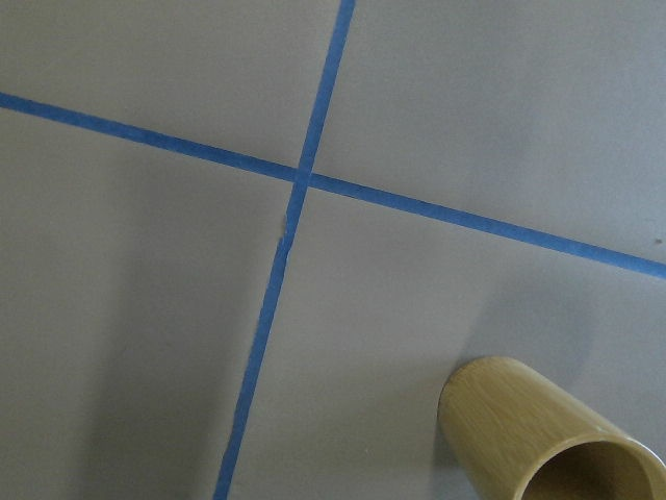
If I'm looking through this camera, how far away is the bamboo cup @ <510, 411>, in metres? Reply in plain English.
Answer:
It's 0.287 m away.
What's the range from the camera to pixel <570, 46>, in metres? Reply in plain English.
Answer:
Maybe 0.338 m.
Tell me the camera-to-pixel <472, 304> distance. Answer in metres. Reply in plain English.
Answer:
I'd estimate 0.345 m.
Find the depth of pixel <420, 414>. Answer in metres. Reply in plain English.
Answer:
That's 0.348 m.
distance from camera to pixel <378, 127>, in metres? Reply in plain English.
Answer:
Its depth is about 0.338 m.
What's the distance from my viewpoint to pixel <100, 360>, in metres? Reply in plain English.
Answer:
The depth is 0.340 m.
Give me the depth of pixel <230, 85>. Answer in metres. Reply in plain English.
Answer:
About 0.333 m from the camera.
